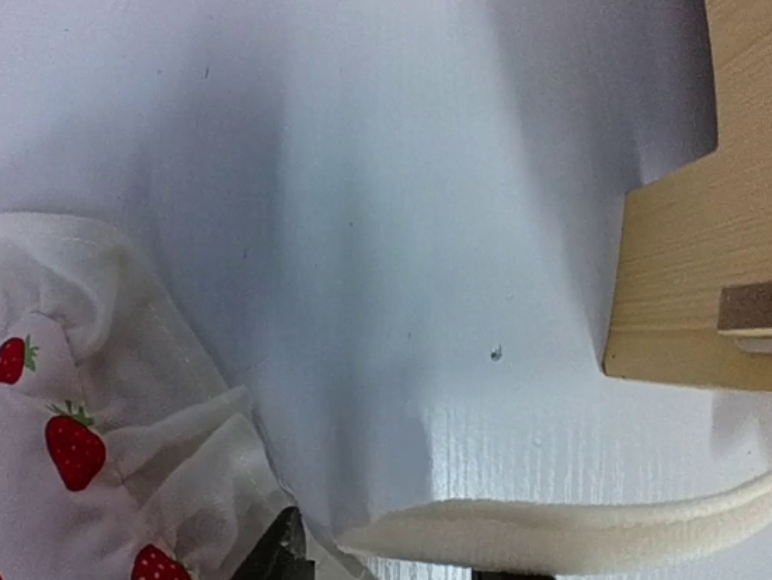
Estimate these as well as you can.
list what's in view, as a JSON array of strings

["white cloth with red strawberry print", "light wooden object", "cream fuzzy strip", "white surface", "black gripper tips"]

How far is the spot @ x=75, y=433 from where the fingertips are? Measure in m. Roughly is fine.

approx. 0.08m

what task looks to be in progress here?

It's not clear from this frame, but it may be handling the cloth or the pale fuzzy strip near the gripper.

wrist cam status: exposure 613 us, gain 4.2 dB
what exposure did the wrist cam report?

The wrist cam reported an exposure of 613 us.

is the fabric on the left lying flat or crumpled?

Crumpled, with folds

